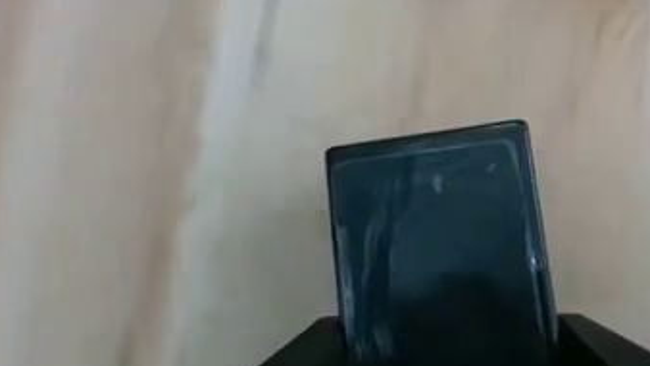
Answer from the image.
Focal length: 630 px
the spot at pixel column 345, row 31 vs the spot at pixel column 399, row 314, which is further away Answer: The spot at pixel column 345, row 31.
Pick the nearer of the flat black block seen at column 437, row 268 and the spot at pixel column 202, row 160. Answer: The flat black block seen at column 437, row 268.
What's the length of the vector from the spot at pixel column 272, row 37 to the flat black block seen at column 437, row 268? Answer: Roughly 7.0 centimeters.
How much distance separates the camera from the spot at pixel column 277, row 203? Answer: Roughly 13.1 centimeters.
